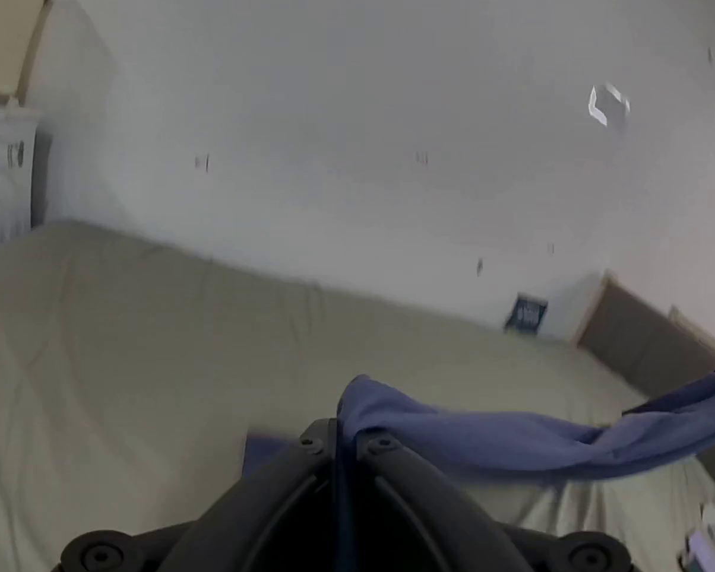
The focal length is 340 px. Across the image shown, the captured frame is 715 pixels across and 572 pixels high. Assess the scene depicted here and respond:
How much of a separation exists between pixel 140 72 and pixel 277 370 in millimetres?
995

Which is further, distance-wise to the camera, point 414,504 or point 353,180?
point 353,180

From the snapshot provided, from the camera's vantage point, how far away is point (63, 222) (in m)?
0.786

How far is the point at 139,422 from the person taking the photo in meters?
0.368

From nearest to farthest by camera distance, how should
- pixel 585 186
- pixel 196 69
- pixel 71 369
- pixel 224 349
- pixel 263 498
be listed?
pixel 263 498 < pixel 71 369 < pixel 224 349 < pixel 196 69 < pixel 585 186

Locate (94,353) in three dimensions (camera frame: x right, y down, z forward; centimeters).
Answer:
(-42.5, 11.3, 43.2)

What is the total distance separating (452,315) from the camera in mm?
1190

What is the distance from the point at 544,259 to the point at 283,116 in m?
1.058

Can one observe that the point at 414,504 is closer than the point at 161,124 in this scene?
Yes

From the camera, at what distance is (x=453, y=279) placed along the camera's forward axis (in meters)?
1.154

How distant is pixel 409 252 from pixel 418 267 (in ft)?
0.209

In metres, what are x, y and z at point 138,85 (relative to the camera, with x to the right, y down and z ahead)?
(-0.684, -0.628, 0.782)

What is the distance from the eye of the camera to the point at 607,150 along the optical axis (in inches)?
40.43

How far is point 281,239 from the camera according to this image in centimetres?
102.9

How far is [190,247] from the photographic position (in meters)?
1.001

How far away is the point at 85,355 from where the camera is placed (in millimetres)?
420

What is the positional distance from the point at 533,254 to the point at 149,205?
1.358 meters

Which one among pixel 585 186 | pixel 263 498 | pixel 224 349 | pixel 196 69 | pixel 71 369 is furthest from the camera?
pixel 585 186

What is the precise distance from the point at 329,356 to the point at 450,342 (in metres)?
0.405

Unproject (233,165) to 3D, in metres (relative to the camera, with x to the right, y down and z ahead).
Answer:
(-0.371, -0.361, 0.927)

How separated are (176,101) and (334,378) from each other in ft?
3.006

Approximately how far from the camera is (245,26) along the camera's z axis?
767 millimetres

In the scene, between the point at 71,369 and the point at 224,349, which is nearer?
the point at 71,369
